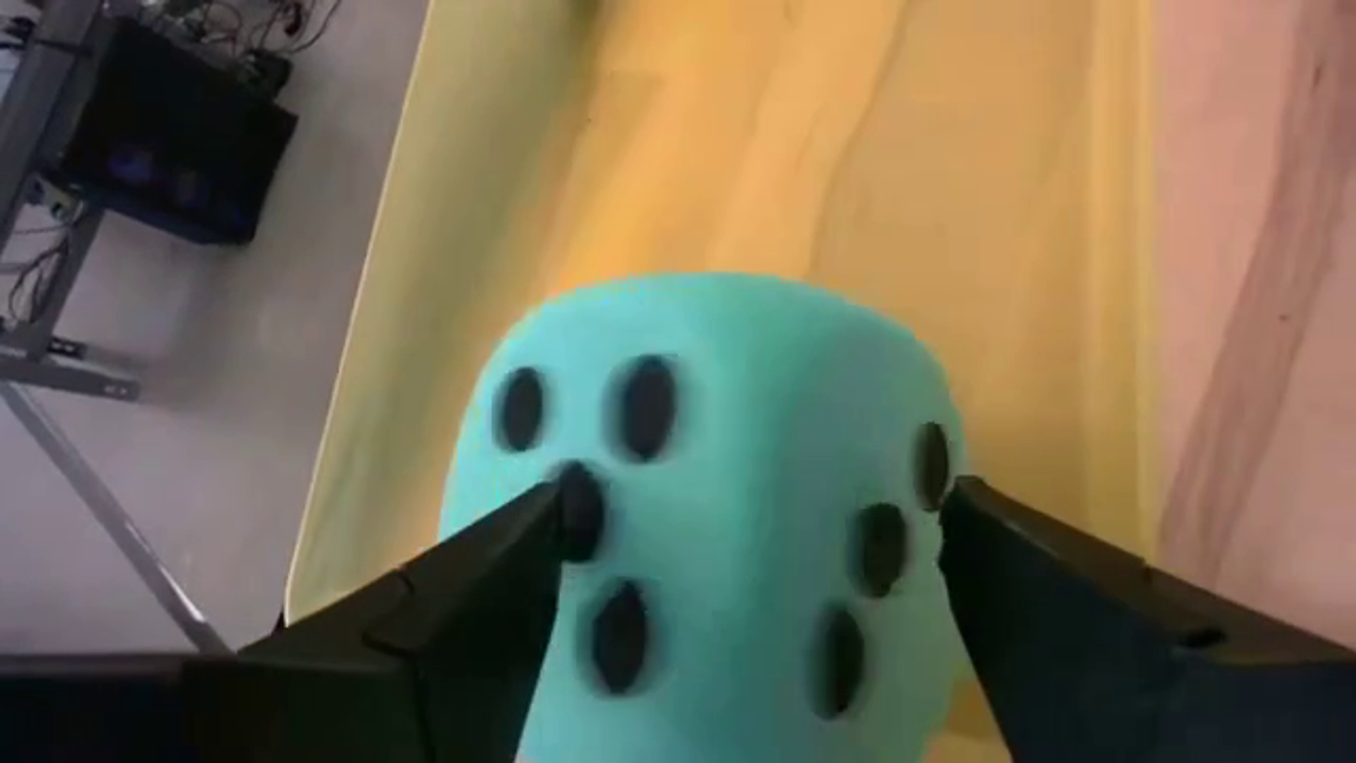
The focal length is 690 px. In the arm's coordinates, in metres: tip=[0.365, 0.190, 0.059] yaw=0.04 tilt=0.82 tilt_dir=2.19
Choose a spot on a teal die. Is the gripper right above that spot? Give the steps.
Teal die: at (721, 499)
Going straight down, the gripper lands at: (747, 506)
Error right in the image ≈ 0.004 m
Error up in the image ≈ -0.001 m
Image right, in the arm's axes = (cos(yaw), sin(yaw)) = (cos(0.04), sin(0.04)) = (0.999, 0.040)
Image up, in the arm's axes = (-sin(yaw), cos(yaw)) = (-0.040, 0.999)
Move = error right × image right + error up × image up = 0.004 × (0.999, 0.040) + (-0.001) × (-0.040, 0.999) = (0.004, -0.001) m
New position = tip + move = (0.365, 0.190) + (0.004, -0.001) = (0.369, 0.189) m
Length of the move = √(0.004² + (-0.001)²) = 0.004 m
Lined up (within 0.02 m)? 0.004 < 0.02, so yes
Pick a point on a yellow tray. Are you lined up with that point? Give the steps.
Yellow tray: at (850, 147)
Going straight down, the gripper lands at: (747, 506)
Error right in the image ≈ 0.003 m
Error up in the image ≈ 0.113 m
Image right, in the arm's axes = (cos(yaw), sin(yaw)) = (cos(0.04), sin(0.04)) = (0.999, 0.040)
Image up, in the arm's axes = (-sin(yaw), cos(yaw)) = (-0.040, 0.999)
Move = error right × image right + error up × image up = 0.003 × (0.999, 0.040) + 0.113 × (-0.040, 0.999) = (-0.002, 0.113) m
New position = tip + move = (0.365, 0.190) + (-0.002, 0.113) = (0.363, 0.303) m
Length of the move = √((-0.002)² + 0.113²) = 0.113 m
Lined up (within 0.02 m)? 0.113 ≥ 0.02, so no
